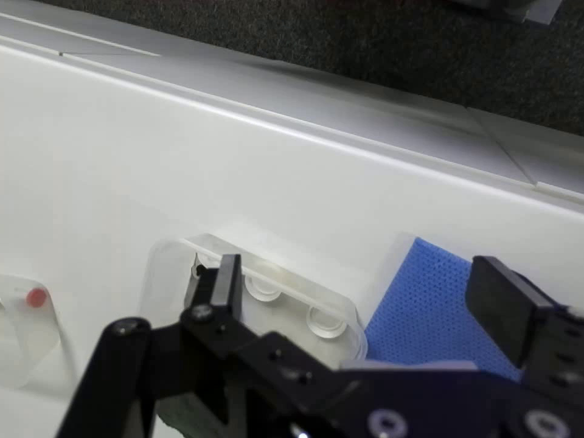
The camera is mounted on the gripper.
1. Tell me the distance from the viewpoint to point [104, 190]. (Unit: centimeters) Leave out the unit.
39.4
2. Looking at this photo, what's the depth of point [582, 322]? (Unit: centimeters) Leave out the unit.
11.4
3. Work out how far point [148, 127] is from the camera's viewpoint. (Unit: centimeters) Leave out the unit.
35.9
4. am i right that point [347, 404] is further from camera than point [504, 235]
(yes/no)
No.
5. Estimate how far point [347, 404] lies from point [285, 168] in the physical scene. (Unit: centimeters) Leave out the unit.
26.5
6. Looking at this photo, what's the depth of point [285, 168]? (Unit: centimeters) Leave out the unit.
33.4
7. In this picture, how far from the camera is point [178, 381]? (Unit: centimeters) Leave out the unit.
11.4
8. Estimate the true distance between point [104, 190] and point [504, 235]. (Unit: centimeters) Leave out the unit.
32.4
